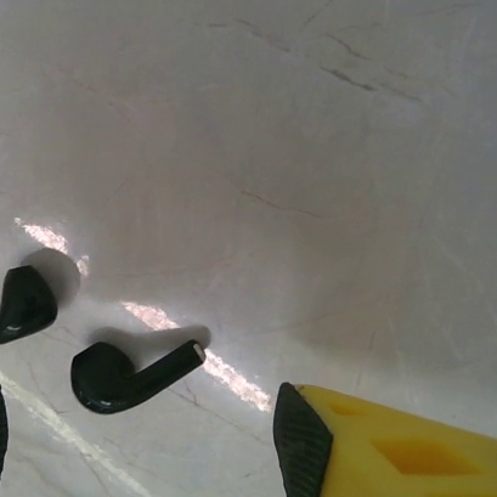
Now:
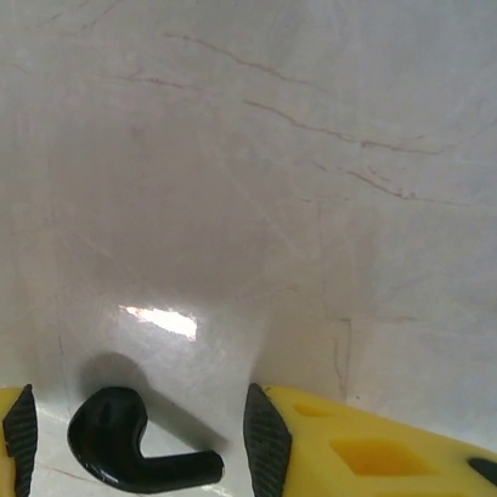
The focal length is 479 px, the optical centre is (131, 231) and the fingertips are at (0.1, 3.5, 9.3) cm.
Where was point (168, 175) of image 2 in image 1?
out of view
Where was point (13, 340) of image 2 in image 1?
[328, 327]
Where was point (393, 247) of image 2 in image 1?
out of view
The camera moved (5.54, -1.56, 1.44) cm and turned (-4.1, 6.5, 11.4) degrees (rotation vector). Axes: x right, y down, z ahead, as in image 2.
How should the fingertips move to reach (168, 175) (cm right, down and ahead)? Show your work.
Match in image 1: out of view, so can't triangulate
Depth ~ 7.5 cm
Right of the camera = (x - centre x) * depth / focal length = (168 - 131) * 7.5 / 479 = 0.6 cm
Down from the camera = (y - centre y) * depth / focal length = (175 - 231) * 7.5 / 479 = -0.9 cm
Offset = (right, down, depth) - fingertips = (0.6, -0.9, 7.5) - (0.1, 3.5, 9.3) = (0.5, -4.4, -1.8) cm
Between the fingers? no
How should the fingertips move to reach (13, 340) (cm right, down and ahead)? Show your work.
Match in image 1: (328, 327)
Lens distortion: small
Corrected for the turn = (328, 327) rotated by (4.1, -6.5, -11.4) degrees = (277, 255)
Parallax in x = 277 - 13 = 264 px
Pixels from centre = 277 - 131 = 146 px
Depth = (focal length * move right - pixels from centre * move ahead) / parallax = (479 * 5.54 - 146 * 1.44) / 264 = (2653.66 - 210.24) / 264 = 2443.42 / 264 = 9.3 cm
Right of the camera = (x - centre x) * depth / focal length = (13 - 131) * 9.3 / 479 = -2.3 cm
Down from the camera = (y - centre y) * depth / focal length = (340 - 231) * 9.3 / 479 = 2.1 cm
Offset = (right, down, depth) - fingertips = (-2.3, 2.1, 9.3) - (0.1, 3.5, 9.3) = (-2.4, -1.4, 0.0) cm
Between the fingers? maybe
